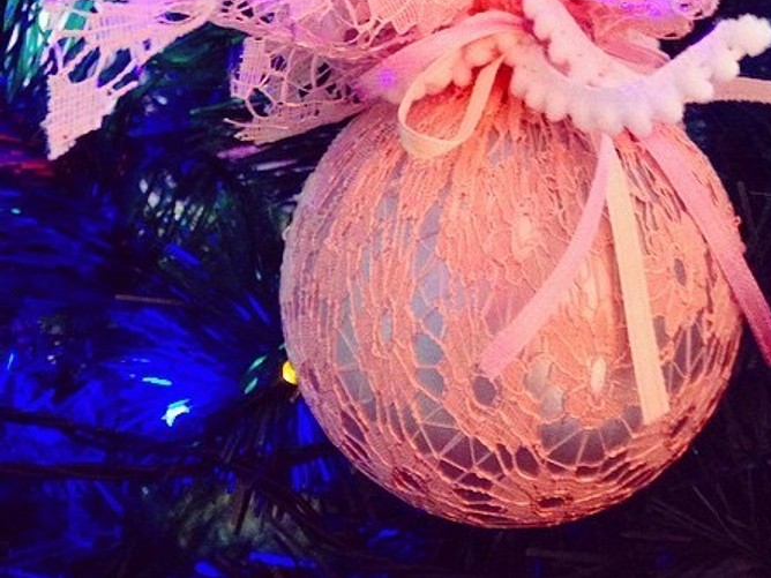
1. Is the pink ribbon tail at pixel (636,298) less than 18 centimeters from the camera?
no
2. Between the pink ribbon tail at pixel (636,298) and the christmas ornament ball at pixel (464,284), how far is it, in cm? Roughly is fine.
3 centimeters
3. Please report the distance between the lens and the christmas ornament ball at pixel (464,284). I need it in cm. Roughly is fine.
27 centimeters
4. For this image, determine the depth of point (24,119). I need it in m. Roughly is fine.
0.34 meters
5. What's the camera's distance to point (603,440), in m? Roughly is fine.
0.28 meters
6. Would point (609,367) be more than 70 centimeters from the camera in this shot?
no
